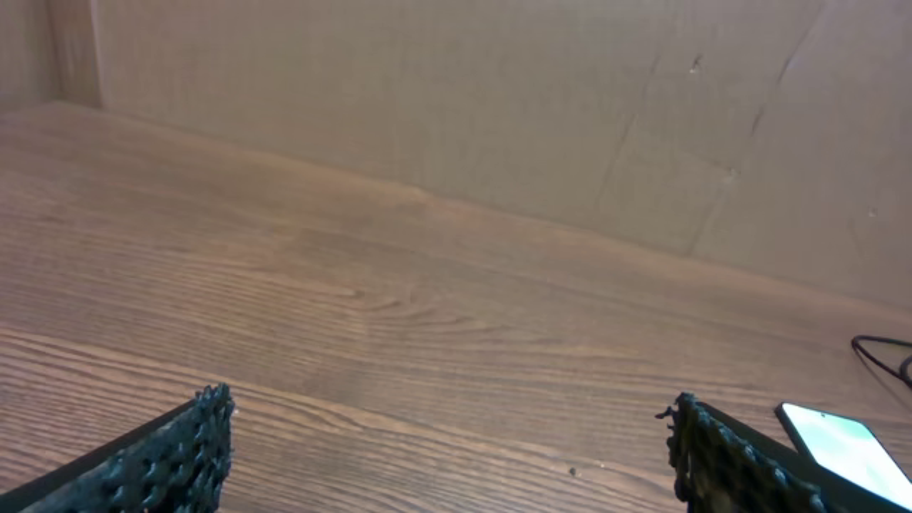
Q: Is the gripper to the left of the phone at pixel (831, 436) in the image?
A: yep
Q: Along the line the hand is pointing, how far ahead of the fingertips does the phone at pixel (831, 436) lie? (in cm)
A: 18.9
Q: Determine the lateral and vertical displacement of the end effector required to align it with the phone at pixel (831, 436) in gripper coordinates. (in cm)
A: 29.2 right and 21.0 down
